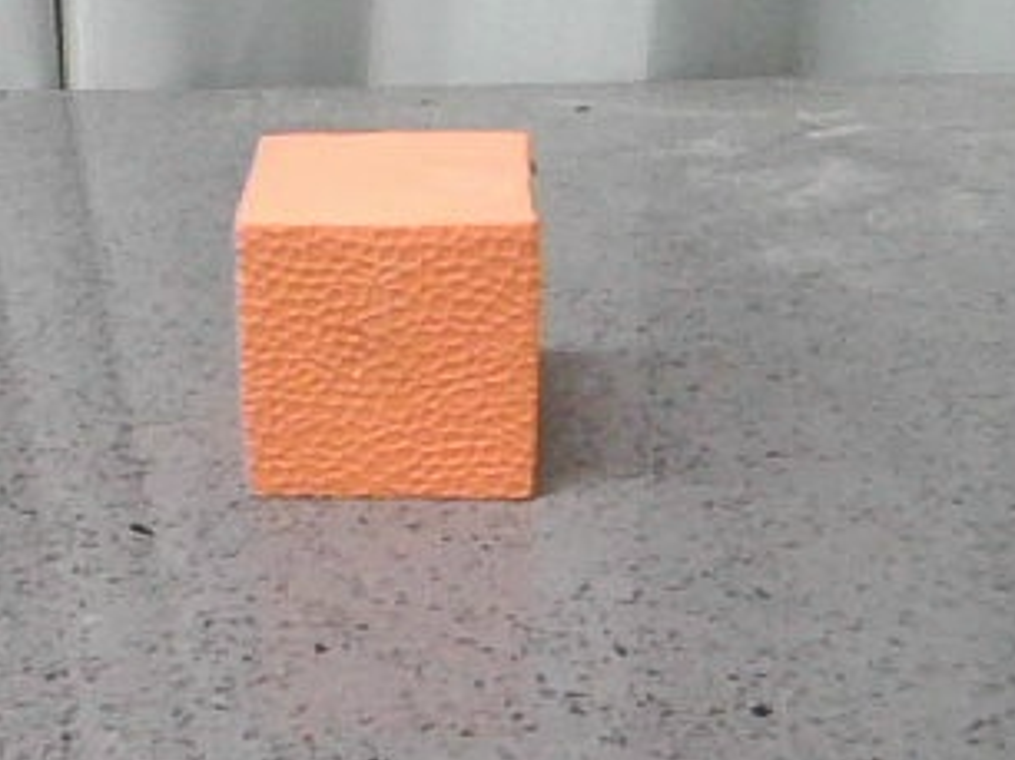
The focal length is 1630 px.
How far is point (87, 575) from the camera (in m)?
0.314
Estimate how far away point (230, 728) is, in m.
0.268
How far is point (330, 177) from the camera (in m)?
0.336
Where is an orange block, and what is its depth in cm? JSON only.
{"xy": [389, 247], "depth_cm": 31.1}
